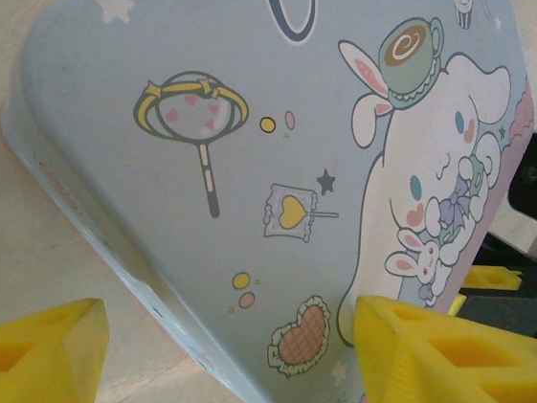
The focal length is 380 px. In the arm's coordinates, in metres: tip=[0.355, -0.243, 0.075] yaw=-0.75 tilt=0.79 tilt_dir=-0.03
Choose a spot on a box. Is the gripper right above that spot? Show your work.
Box: at (260, 136)
Going straight down, the gripper lands at: (228, 317)
Gap right in the picture ≈ -0.006 m (as if seen from straight overhead; perspective puts the point's pixel right of the landing spot)
Gap up in the picture ≈ 0.042 m
Picture right, in the arm's axes = (cos(yaw), sin(yaw)) = (cos(-0.75), sin(-0.75)) = (0.732, -0.682)
Picture up, in the arm's axes = (-sin(yaw), cos(yaw)) = (0.682, 0.732)
Move = gap right × picture right + gap up × picture up = -0.006 × (0.732, -0.682) + 0.042 × (0.682, 0.732) = (0.024, 0.035) m
New position = tip + move = (0.355, -0.243) + (0.024, 0.035) = (0.379, -0.208) m
Distance to move = √(0.024² + 0.035²) = 0.042 m
Lined up (within 0.02 m)? 0.042 ≥ 0.02, so no
